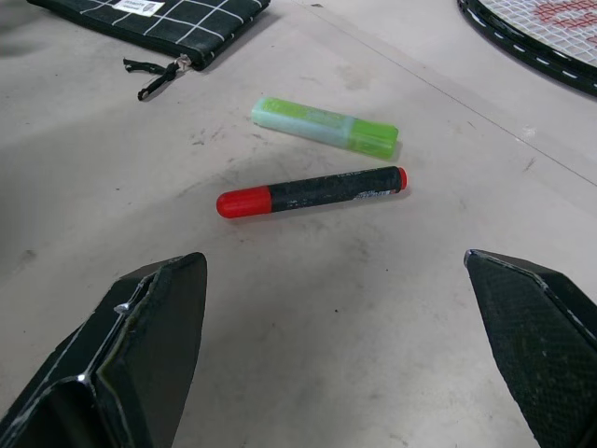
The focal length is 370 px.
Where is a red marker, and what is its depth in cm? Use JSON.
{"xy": [266, 200], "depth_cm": 21.7}
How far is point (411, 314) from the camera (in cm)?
18.8
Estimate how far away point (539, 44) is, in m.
0.335
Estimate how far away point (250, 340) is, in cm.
17.7
